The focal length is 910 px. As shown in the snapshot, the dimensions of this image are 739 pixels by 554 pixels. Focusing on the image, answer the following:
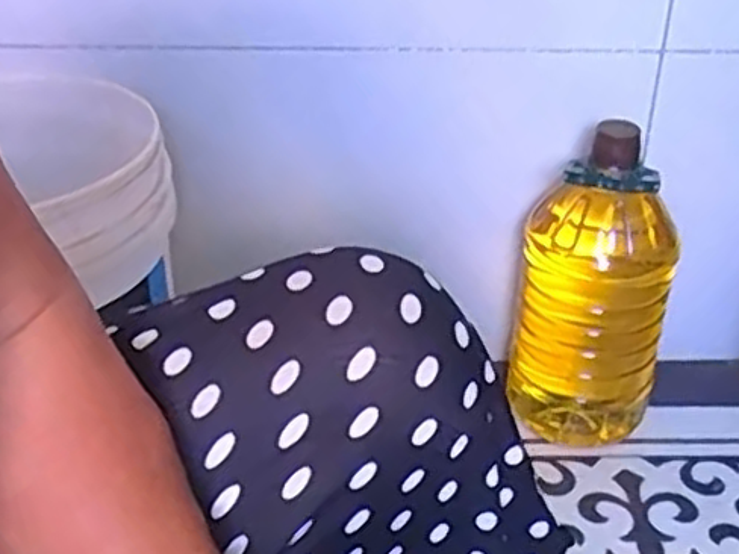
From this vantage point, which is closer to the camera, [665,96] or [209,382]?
[209,382]

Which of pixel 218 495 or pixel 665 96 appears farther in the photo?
pixel 665 96

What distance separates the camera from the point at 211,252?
3.203ft

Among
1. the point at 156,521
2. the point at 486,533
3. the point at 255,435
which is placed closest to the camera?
the point at 156,521

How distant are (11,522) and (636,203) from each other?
0.68 meters

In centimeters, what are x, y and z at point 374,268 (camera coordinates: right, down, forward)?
(0.3, -0.4, 47.0)

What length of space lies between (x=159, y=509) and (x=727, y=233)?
86.6cm

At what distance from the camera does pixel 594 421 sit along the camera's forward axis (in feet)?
3.25

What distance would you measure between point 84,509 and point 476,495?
8.75 inches

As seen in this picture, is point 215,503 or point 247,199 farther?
point 247,199

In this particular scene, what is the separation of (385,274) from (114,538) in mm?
180

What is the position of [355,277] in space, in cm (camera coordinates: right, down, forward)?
(-0.7, 0.0, 45.8)

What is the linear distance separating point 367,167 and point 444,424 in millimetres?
549

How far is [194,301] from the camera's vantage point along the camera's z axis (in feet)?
1.51

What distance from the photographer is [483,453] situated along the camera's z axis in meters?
0.50

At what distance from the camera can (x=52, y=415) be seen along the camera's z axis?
36.6 cm

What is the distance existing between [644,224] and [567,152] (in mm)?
118

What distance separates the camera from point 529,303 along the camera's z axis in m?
0.97

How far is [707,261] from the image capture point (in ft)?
3.59

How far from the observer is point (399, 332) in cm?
44.6

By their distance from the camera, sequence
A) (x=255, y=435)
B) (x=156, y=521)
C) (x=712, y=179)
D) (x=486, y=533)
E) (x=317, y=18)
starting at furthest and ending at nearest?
(x=712, y=179) > (x=317, y=18) > (x=486, y=533) > (x=255, y=435) > (x=156, y=521)

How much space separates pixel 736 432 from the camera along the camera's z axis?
3.317ft

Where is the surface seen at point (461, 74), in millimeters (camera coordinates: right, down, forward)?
(94, -207, 933)
